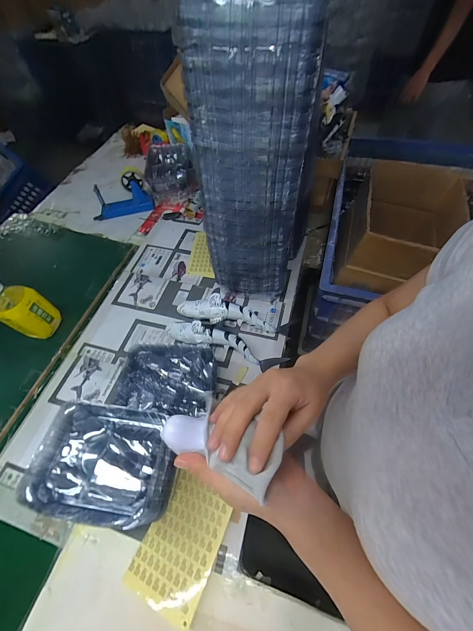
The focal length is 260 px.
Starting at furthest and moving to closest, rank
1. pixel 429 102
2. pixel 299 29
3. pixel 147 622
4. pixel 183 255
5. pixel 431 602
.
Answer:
pixel 429 102
pixel 183 255
pixel 147 622
pixel 299 29
pixel 431 602

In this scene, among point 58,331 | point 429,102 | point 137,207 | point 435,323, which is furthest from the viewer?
point 429,102

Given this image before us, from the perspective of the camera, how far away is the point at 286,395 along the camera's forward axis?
0.255m

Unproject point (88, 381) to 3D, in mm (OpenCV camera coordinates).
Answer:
(-384, 172, 684)

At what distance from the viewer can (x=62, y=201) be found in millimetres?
1090

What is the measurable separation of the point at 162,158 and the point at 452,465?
1.195m

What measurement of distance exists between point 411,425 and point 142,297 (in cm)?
77.5

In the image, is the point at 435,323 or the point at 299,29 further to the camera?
the point at 299,29

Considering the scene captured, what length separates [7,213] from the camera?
3.939 feet

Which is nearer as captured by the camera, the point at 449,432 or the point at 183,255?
the point at 449,432

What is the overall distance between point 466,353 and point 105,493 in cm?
49.6

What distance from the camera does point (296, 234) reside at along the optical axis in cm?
80.2

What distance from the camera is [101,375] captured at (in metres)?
0.694

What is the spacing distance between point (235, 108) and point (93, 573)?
82.7cm

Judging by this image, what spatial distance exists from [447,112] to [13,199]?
228.8 centimetres

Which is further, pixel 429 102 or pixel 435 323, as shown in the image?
pixel 429 102

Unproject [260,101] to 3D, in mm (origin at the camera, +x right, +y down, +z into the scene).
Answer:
(35, -312, 385)

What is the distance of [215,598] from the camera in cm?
45.3

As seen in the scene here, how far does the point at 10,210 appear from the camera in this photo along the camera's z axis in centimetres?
120.9

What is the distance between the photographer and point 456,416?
17.6 centimetres

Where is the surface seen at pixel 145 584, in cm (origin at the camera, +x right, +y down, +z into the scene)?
(-15.3, 45.2, 44.3)

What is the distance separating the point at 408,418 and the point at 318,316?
646 mm

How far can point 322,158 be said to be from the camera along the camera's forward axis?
0.787 metres
